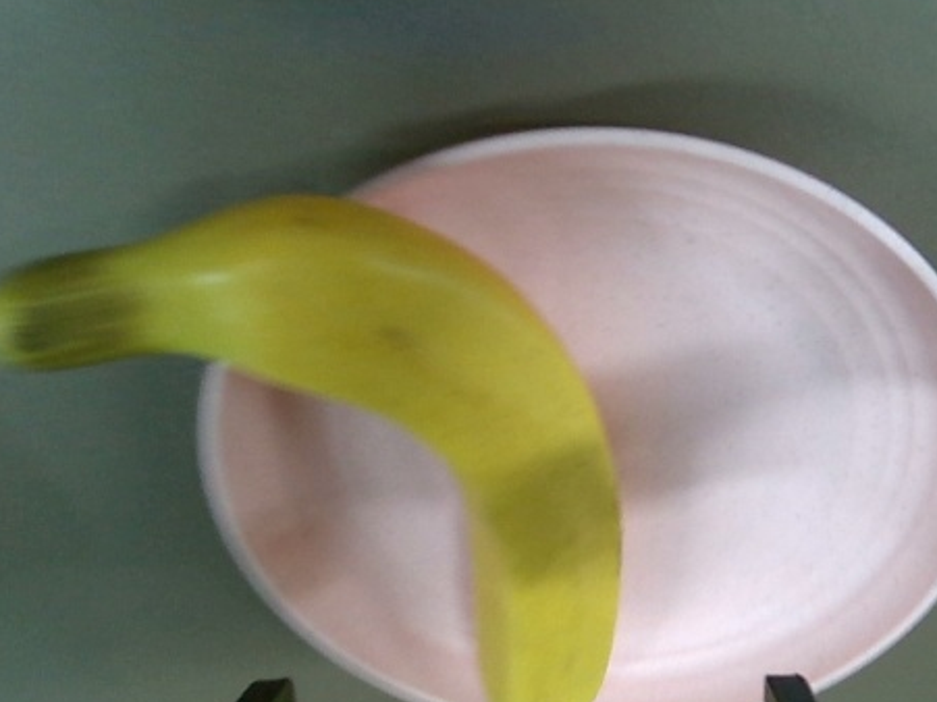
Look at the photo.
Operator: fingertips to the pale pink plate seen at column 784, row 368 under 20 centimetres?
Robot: Yes.
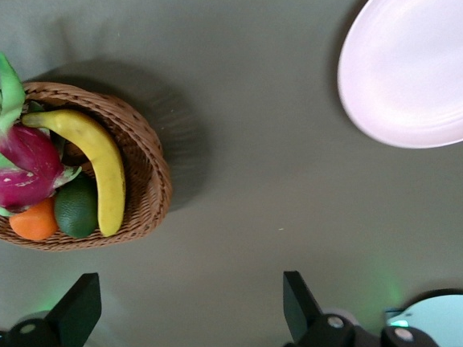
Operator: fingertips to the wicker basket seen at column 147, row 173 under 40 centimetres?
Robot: Yes.
